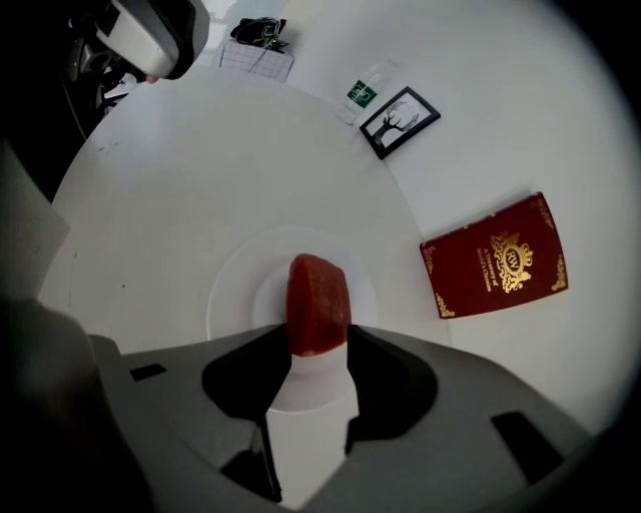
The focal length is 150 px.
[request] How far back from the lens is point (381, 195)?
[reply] ~27.6cm
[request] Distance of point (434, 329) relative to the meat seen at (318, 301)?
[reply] ~29.5cm
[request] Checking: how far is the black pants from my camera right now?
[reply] I don't see any black pants in this image.
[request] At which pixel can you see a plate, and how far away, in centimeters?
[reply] (225, 291), 9.1cm
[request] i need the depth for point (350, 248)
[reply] ~17.6cm
